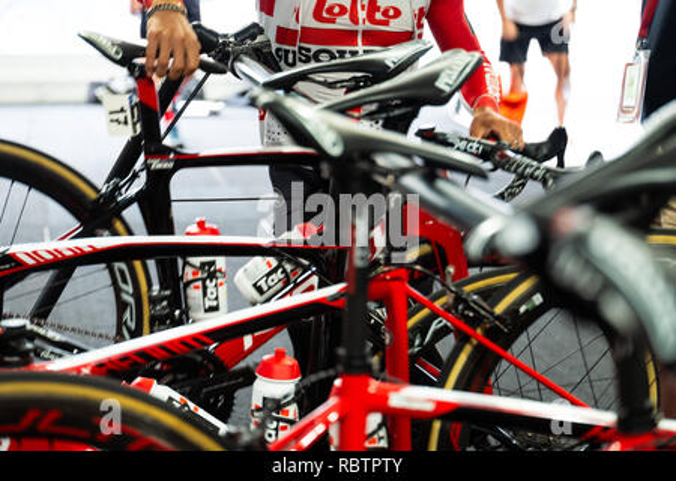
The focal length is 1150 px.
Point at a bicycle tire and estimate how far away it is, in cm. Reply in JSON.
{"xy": [487, 364], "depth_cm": 192.1}
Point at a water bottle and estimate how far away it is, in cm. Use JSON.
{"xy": [205, 278], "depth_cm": 220.8}
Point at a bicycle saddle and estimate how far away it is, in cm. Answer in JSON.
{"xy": [353, 134], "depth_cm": 142.1}
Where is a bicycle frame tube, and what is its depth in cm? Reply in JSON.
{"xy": [199, 335], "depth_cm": 177.3}
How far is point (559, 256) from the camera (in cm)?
116.0
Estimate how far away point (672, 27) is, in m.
2.73
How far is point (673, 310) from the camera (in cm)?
114.9
